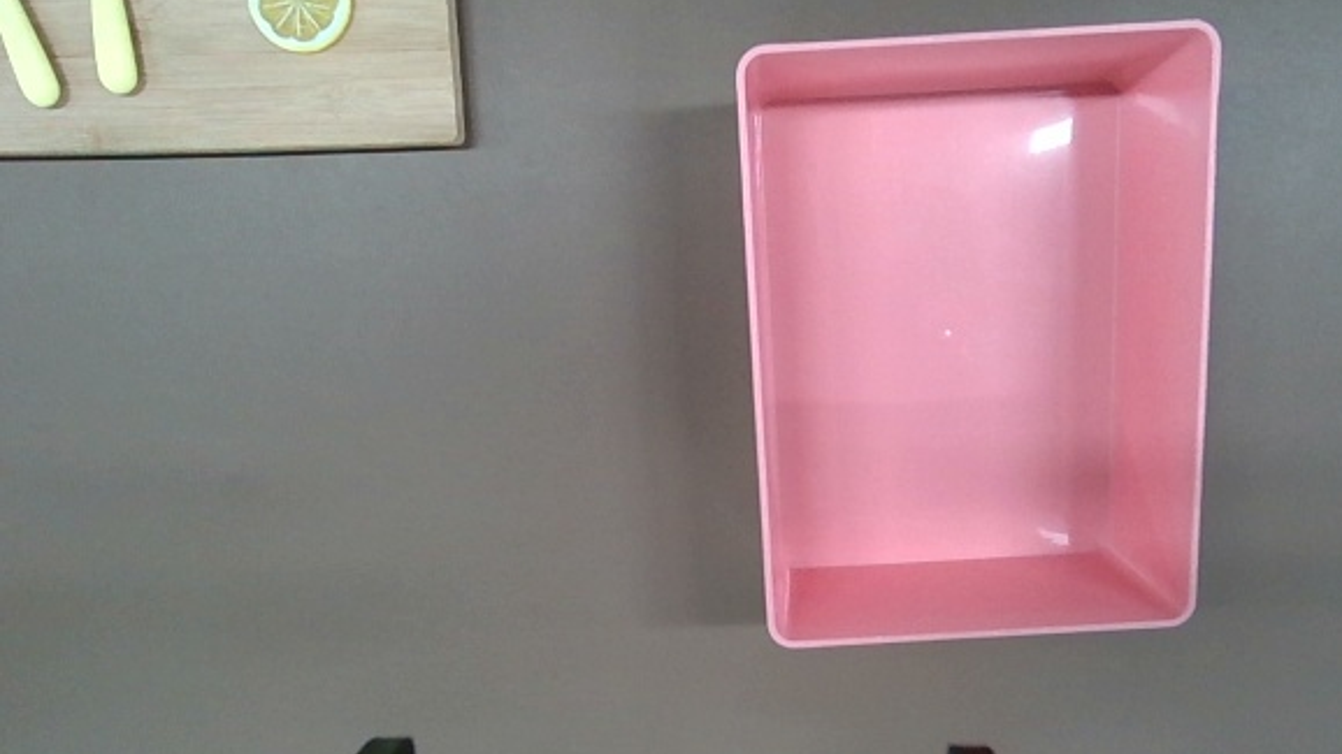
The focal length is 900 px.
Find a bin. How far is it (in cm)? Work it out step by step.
Pixel: (767, 337)
Edge pixels: (975, 36), (1010, 634)
Span in pixels = √((1010 - 975)² + (634 - 36)²) = 599 px
Actual span ≈ 32.1 cm
Distance from the camera = focal length · actual span / span in pixels = 900 · 32.1 / 599 = 48.2 cm
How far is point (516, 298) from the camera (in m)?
0.567
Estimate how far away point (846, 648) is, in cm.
61.5
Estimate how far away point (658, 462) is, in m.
0.588
